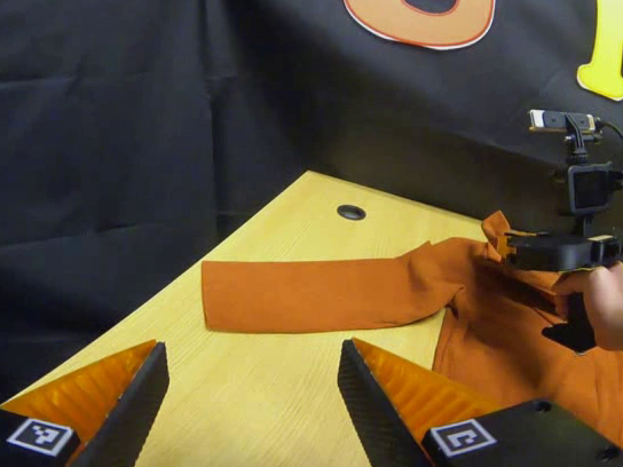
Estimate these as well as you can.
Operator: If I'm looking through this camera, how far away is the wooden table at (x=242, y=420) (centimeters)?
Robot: 27.9
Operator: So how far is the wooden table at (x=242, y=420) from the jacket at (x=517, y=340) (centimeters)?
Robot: 34.6
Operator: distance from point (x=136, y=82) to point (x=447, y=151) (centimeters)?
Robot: 61.1
